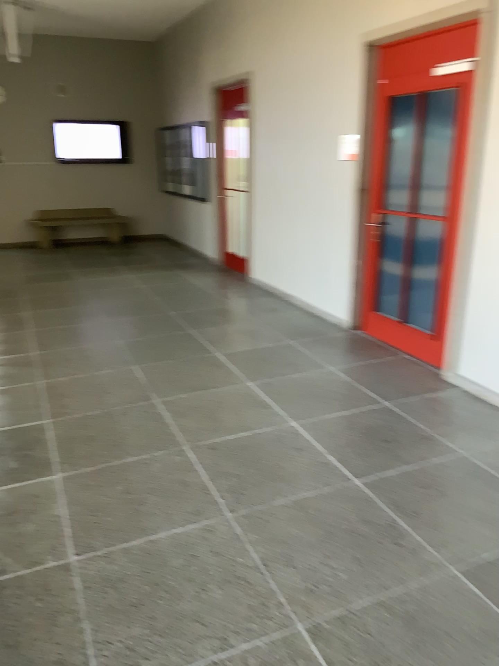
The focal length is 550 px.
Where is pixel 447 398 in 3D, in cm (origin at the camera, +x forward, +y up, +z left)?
(371, -49, -133)

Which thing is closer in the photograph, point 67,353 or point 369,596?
point 369,596

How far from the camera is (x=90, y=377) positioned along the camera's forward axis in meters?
4.03

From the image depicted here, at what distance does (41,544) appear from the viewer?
2.34 m

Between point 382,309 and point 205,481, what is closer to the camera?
point 205,481

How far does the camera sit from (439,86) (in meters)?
3.80

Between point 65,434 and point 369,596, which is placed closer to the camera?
point 369,596

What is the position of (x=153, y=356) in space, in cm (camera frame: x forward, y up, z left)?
(444, -25, 76)

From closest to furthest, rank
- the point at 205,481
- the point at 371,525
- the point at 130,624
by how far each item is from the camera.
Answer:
the point at 130,624 < the point at 371,525 < the point at 205,481

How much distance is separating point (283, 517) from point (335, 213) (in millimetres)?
3077

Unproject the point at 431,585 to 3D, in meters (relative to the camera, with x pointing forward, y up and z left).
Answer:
(2.11, -0.99, -0.70)

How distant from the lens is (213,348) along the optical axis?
15.1 feet

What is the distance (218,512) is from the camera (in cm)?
253

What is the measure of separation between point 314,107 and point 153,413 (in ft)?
10.1

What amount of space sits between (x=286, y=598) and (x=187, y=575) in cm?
40

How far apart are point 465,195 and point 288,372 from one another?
5.66 feet

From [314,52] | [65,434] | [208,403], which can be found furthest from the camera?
[314,52]

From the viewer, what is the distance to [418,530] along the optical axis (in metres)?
2.41

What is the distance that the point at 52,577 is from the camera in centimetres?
215

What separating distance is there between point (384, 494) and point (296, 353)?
1932 millimetres

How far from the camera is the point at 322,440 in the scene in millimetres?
3178

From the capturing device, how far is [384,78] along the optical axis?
4395mm

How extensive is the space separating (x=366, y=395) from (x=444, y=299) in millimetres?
873
